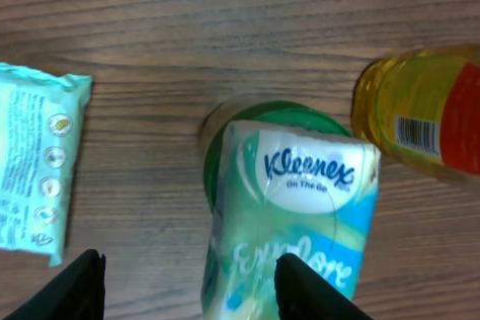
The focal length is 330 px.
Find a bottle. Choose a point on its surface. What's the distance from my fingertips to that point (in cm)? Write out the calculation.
Where the fingertips would meet: at (199, 268), depth ≈ 9.5 cm
Bottle: at (441, 107), depth ≈ 13.9 cm
Forward = object depth − fingertip depth = 13.9 − 9.5 = 4.4 cm
Right of the fingertips ≈ 10.3 cm
Down from the fingertips ≈ -5.2 cm
Straight-line distance = √(forward² + right² + down²) = √(4.4² + 10.3² + (-5.2)²) = 12.3 cm
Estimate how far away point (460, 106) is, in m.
0.130
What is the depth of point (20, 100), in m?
0.172
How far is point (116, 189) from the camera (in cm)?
21.7
